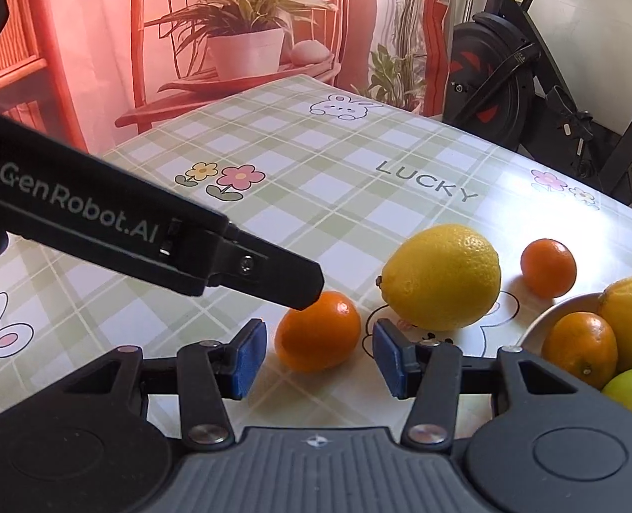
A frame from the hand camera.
The estimated depth of the small orange near (318, 331) from the camera is 162 mm.
The depth of the loose lemon near (442, 278) is 162 mm.
From the viewpoint, the point at (570, 51) is farther than the point at (262, 420) by approximately 707 mm.
The depth at the cream bowl near (555, 310) is 165 mm.
The point at (329, 362) has a depth from the camera of 166 mm.
